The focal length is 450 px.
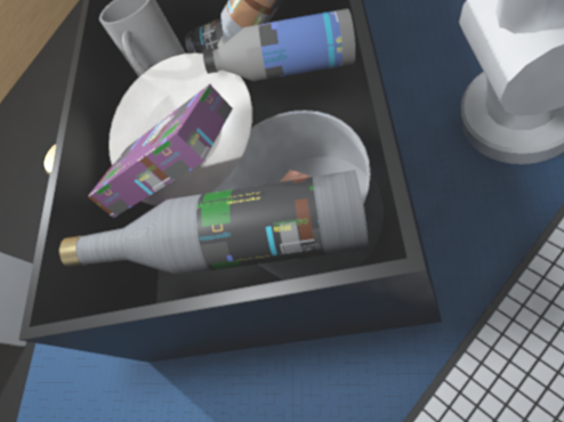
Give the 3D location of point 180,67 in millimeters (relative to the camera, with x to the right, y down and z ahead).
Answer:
(-139, -197, 607)

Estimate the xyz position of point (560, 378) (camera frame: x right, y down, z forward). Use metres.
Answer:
(0.272, 0.163, 0.457)

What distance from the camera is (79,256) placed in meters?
0.447

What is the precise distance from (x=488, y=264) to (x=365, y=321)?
6.53 inches

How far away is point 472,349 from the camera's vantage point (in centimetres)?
49.3

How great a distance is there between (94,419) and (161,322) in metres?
0.318

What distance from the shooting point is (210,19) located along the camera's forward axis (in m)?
0.824

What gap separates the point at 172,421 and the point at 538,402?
0.426 meters

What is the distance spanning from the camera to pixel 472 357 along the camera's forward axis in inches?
19.40

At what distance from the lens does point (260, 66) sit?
0.533 m

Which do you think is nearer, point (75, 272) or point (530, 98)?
point (530, 98)

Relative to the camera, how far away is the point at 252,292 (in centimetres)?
38.3

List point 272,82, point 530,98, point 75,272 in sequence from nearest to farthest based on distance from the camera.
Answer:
1. point 530,98
2. point 75,272
3. point 272,82

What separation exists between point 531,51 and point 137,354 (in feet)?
1.800

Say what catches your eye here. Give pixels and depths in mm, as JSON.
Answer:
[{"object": "mug", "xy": [141, 30], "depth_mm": 606}, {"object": "bottle", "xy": [236, 227], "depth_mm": 404}, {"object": "box", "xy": [163, 152], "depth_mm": 439}]

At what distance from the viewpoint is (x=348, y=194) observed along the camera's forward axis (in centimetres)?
39.7

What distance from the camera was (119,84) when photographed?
69.7cm
